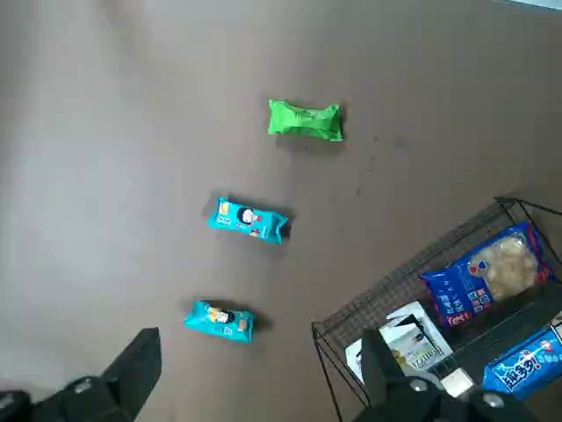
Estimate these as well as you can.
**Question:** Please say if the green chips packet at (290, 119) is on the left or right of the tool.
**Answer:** right

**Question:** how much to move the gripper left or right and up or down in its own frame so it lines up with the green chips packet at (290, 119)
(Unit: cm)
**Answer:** 2.0 right, then 15.8 up

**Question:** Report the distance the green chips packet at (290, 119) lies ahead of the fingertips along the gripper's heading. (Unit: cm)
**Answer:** 41.3

